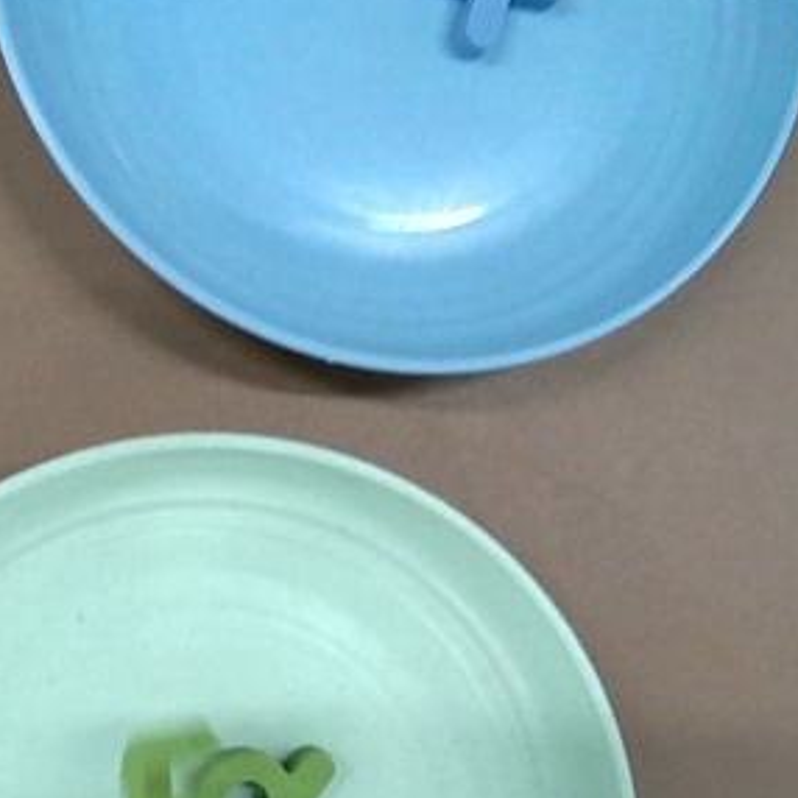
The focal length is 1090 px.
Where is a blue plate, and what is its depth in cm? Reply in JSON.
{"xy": [425, 110], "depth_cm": 26.7}
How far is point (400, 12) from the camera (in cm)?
26.7
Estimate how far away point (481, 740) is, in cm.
26.3
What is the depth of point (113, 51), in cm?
25.1
